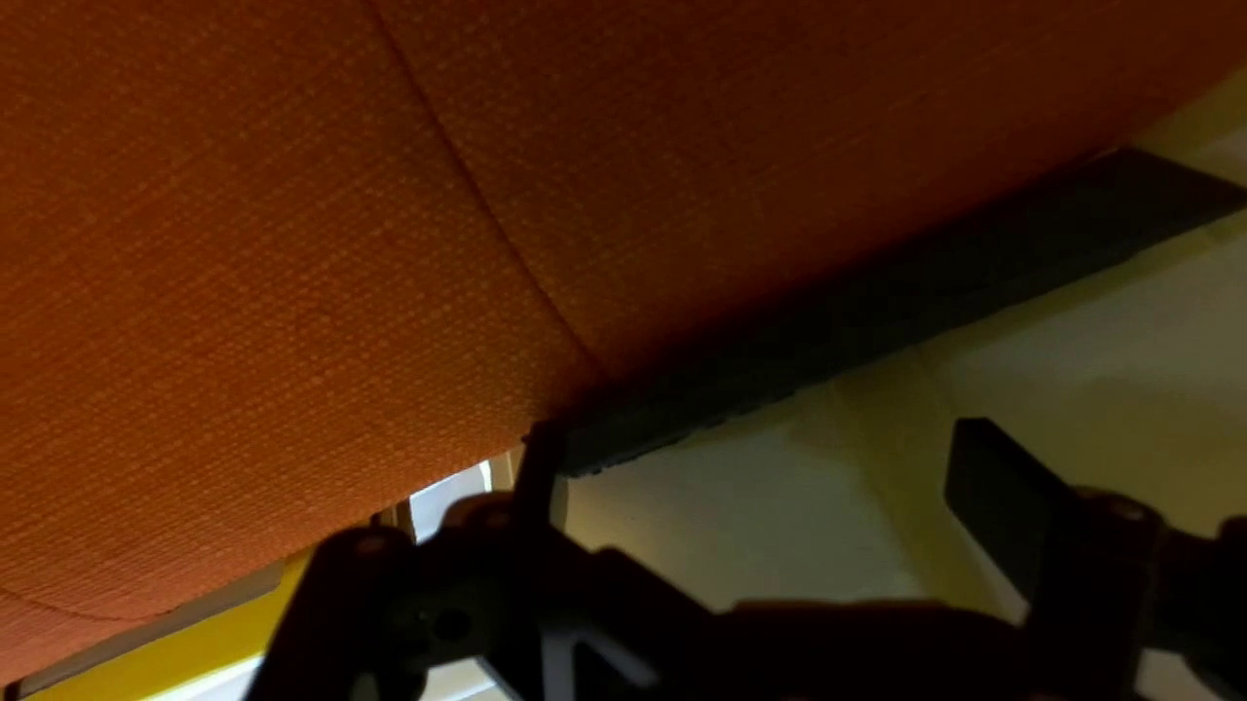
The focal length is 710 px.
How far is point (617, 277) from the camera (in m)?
0.169
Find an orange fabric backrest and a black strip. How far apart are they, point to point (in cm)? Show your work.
Orange fabric backrest: pixel (390, 223), depth: about 16.1 cm
Black strip: pixel (877, 303), depth: about 17.2 cm
Gap across the image: about 11.5 cm
Depth gap = 17.2 - 16.1 = 1.1 cm
Straight-line distance = sqrt(gap across the image^2 + depth gap^2) = sqrt(11.5^2 + 1.1^2) = 11.6 cm
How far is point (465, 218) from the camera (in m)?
0.160
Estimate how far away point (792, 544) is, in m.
0.201
